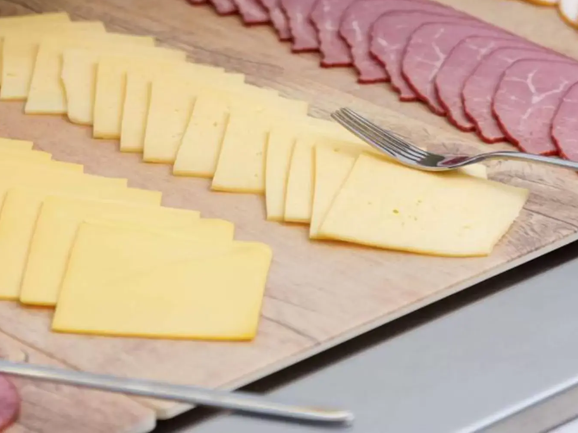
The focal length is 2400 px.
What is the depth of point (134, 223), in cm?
93.4
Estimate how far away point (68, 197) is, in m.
0.948
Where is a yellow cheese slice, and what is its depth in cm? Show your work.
Pixel: (161, 286)
Edge pixels: (63, 283), (265, 286)
Size in pixels = sqrt((265 - 63)^2 + (286 - 283)^2) = 202 px
True size: about 7.6 cm
Distance from the camera = focal length * true size / size in pixels = 2400 * 7.6 / 202 = 90.3 cm
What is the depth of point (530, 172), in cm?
97.6
